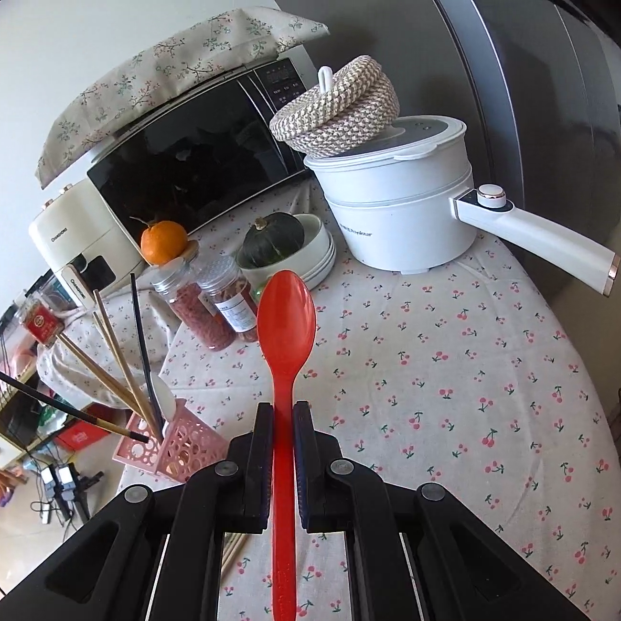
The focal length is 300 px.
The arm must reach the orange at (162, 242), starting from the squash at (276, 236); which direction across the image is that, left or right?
left

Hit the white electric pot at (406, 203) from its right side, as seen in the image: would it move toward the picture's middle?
yes

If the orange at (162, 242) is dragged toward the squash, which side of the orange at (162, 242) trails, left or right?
left

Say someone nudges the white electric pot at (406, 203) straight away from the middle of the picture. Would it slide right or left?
right

